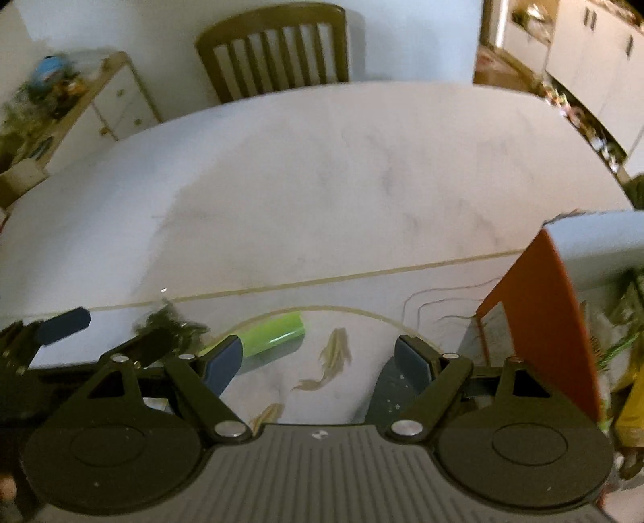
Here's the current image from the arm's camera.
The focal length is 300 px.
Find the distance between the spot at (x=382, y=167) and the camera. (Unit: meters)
About 0.269 m.

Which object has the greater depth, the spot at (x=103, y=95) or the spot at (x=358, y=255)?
That's the spot at (x=103, y=95).

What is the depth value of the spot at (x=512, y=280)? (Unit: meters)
Estimated at 0.145 m.

